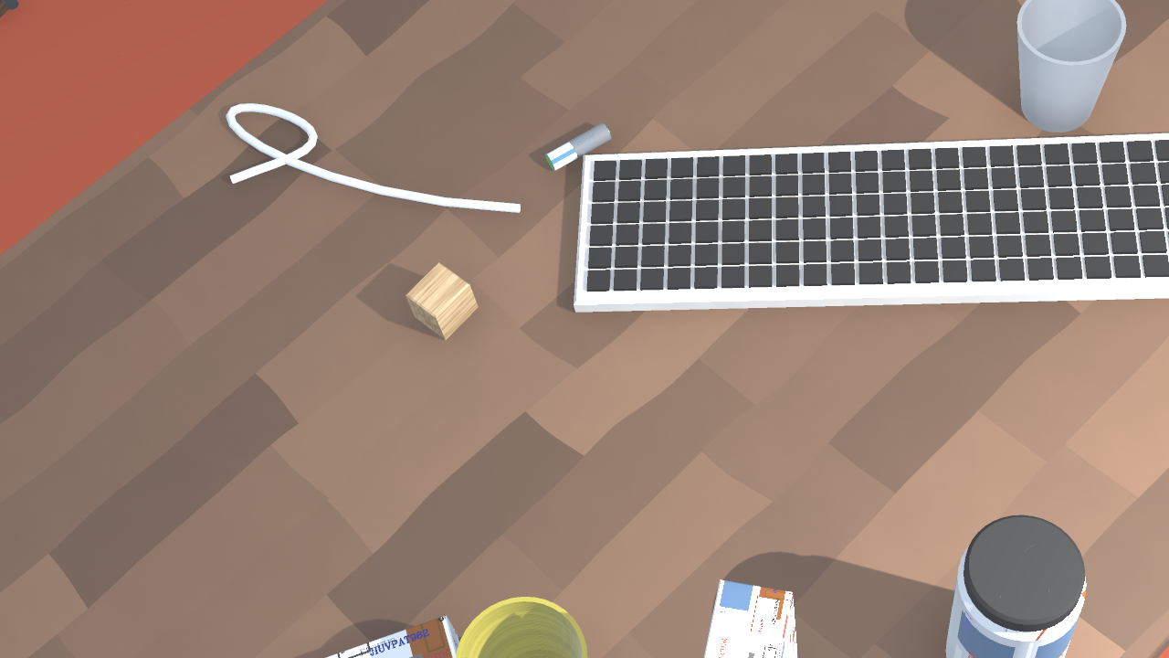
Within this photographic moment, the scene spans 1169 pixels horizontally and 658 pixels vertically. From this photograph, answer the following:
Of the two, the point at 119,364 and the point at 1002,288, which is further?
the point at 119,364

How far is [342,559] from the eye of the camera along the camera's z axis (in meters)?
1.096

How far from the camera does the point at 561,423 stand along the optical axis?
1124mm

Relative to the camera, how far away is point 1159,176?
1.141 m

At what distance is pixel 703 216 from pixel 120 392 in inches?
17.35

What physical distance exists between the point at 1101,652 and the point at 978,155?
0.364 meters

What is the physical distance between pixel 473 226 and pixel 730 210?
192mm

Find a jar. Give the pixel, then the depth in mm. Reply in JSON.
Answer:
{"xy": [1016, 591], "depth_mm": 870}

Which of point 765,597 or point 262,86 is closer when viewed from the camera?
point 765,597

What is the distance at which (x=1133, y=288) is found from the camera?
3.611 ft

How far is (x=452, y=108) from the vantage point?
1.275 metres

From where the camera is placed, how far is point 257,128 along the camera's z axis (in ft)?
4.239

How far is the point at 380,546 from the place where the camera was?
109.7cm

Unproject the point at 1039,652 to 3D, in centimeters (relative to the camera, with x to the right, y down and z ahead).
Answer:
(24.9, 17.6, 89.4)

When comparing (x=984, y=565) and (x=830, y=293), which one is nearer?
(x=984, y=565)

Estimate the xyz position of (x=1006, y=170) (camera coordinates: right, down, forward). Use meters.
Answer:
(0.299, -0.112, 1.157)

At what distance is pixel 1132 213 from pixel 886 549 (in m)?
0.300

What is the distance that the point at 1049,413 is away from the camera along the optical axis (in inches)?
42.46
